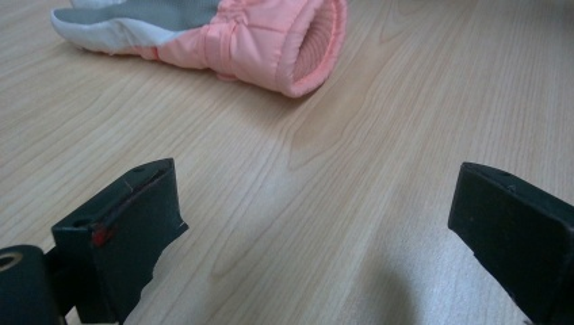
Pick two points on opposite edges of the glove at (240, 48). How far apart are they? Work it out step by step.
Real span ≈ 16.9 cm
Edge pixels: (87, 48), (339, 48)
Apparent span = 339 - 87 = 252 px
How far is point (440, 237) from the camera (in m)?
0.118
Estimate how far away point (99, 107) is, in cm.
17.1
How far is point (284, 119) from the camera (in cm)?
16.1
